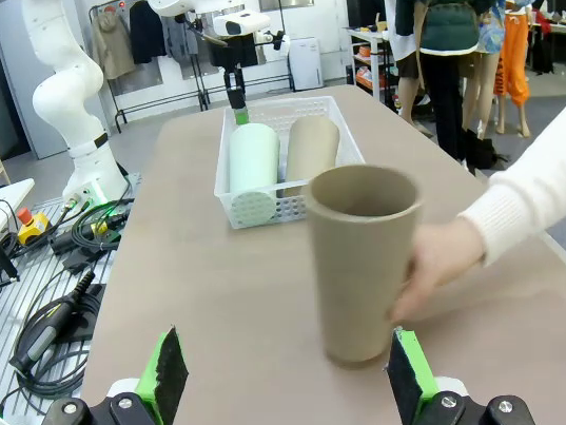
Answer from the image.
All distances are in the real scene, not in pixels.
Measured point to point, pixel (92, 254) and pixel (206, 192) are 344 millimetres apart.
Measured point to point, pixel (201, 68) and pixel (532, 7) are 4285 millimetres apart.
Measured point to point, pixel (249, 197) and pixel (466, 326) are 315 millimetres apart.
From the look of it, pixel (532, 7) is 3728 millimetres from the camera.
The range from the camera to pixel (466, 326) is 356 millimetres.
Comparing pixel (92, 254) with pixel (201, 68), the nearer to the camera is pixel (92, 254).
